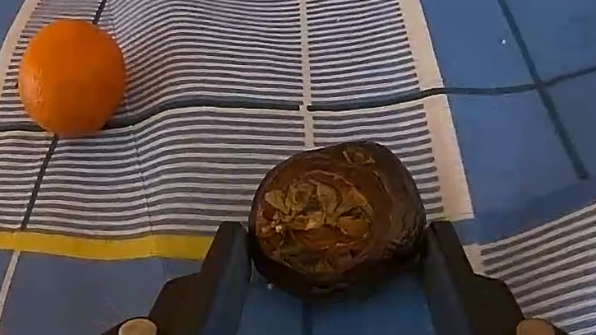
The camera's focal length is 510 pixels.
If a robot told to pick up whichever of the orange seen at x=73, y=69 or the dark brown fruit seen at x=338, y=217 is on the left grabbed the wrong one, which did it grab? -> the dark brown fruit
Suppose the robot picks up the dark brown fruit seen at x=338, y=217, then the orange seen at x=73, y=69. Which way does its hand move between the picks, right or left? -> left
